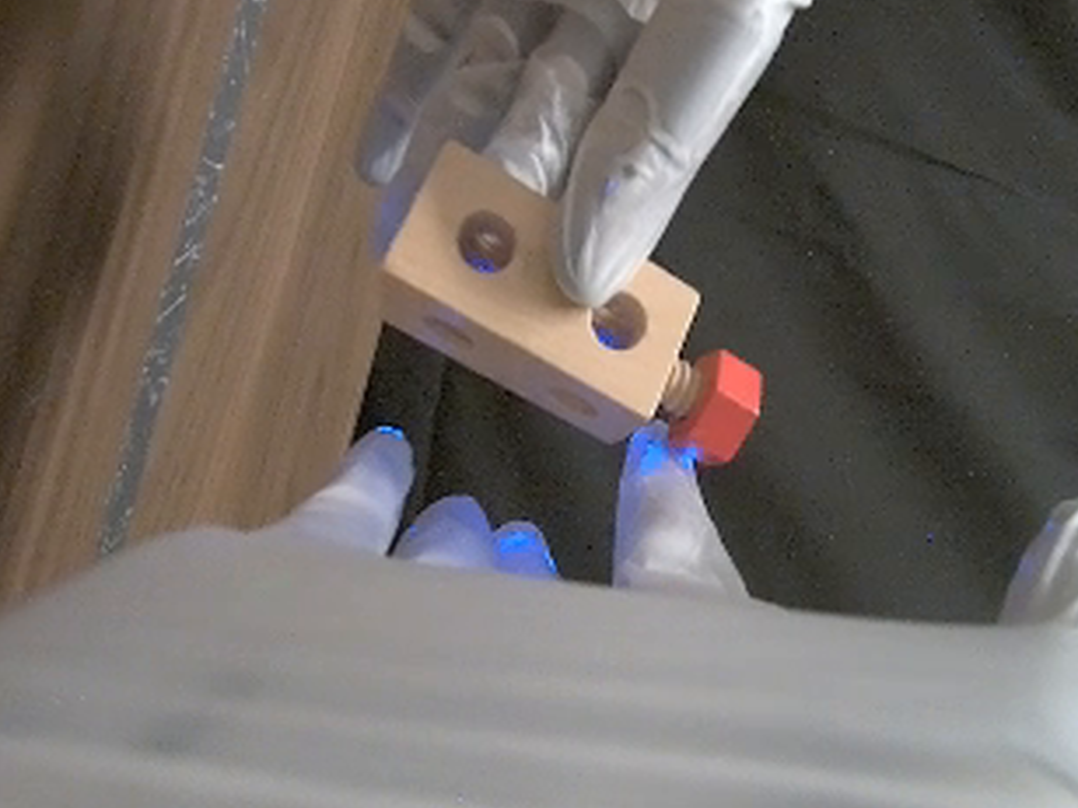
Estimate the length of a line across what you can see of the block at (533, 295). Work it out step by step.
Physical span ≈ 6.2 cm
Endpoints: (403, 222), (669, 371)
Span in pixels = √((669 - 403)² + (371 - 222)²) = 305 px
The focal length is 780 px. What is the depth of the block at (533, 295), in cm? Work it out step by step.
Depth = focal length × physical span / span in pixels = 780 × 6.2 / 305 = 15.9 cm
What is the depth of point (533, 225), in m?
0.164
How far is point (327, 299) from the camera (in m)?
0.458
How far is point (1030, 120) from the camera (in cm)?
63.5
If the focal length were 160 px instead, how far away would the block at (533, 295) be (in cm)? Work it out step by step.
Depth = focal length × physical span / span in pixels = 160 × 6.2 / 305 = 3.3 cm
